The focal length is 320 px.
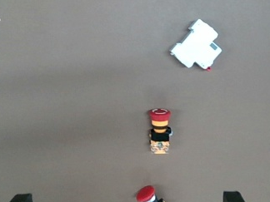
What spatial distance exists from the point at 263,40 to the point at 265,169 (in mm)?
251

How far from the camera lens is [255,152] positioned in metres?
0.615

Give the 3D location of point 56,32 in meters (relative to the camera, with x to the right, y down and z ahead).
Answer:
(-0.139, -0.123, 0.570)

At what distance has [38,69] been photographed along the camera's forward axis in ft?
1.911

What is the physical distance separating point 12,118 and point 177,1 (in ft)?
1.202

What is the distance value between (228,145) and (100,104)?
255 millimetres

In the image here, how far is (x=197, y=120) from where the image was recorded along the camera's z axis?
0.602m

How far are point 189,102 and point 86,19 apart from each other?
240 mm

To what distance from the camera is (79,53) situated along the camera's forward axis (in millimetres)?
577

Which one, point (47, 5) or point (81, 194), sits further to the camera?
point (81, 194)

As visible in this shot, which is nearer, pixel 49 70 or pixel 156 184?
pixel 49 70

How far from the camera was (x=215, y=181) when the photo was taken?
626 mm

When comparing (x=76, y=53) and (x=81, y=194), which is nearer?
(x=76, y=53)

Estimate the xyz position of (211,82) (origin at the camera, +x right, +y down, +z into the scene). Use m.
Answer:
(0.140, -0.034, 0.588)

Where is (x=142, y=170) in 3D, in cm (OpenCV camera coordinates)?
(1.4, 13.2, 62.1)

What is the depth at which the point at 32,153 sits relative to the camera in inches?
24.17

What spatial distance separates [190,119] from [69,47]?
25.6cm

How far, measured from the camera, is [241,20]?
56.5 centimetres

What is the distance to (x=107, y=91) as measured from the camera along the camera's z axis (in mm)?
591

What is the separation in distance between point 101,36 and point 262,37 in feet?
0.961

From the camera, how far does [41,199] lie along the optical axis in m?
0.632
